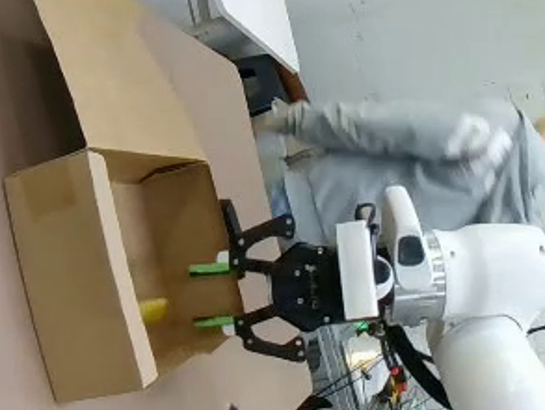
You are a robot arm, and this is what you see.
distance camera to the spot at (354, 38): 341.4 cm.
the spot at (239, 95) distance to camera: 115.5 cm.
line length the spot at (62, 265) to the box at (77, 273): 1.5 cm.
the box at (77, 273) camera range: 49.9 cm.
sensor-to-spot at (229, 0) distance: 124.4 cm.
